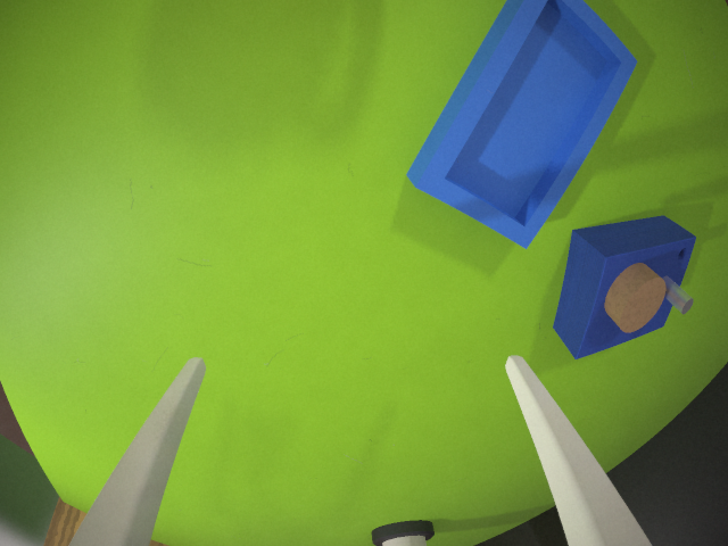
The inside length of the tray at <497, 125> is 3 inches.
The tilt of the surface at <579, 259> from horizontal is 90°.
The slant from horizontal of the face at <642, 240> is 90°.
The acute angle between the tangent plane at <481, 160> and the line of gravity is 90°.
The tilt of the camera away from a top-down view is 32°.
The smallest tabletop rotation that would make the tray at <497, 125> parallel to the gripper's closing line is 64°.
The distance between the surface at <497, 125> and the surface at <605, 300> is 4 inches.
